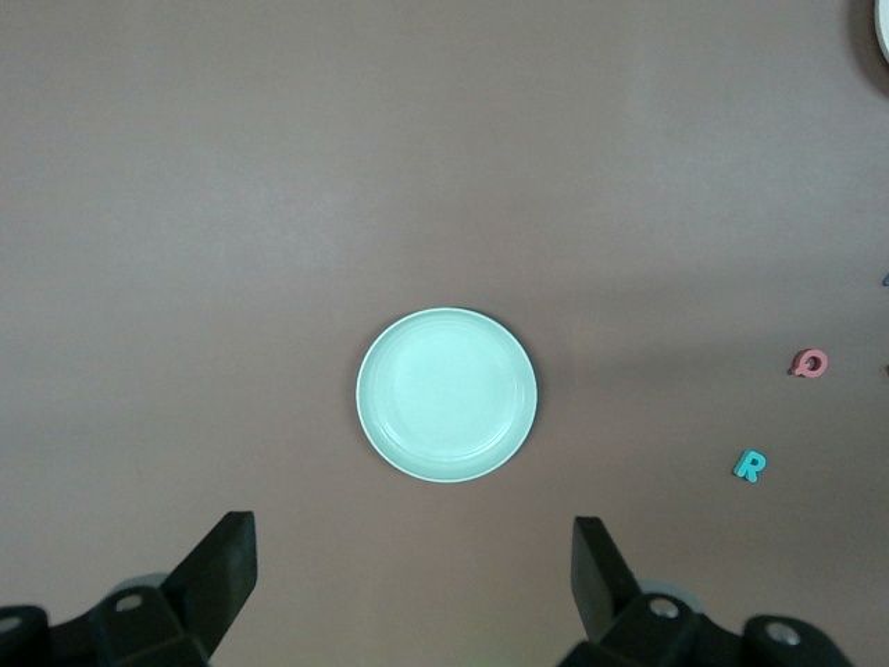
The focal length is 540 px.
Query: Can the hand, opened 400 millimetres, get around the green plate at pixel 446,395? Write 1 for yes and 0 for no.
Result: 1
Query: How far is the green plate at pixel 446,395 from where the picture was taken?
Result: 61.5 centimetres.
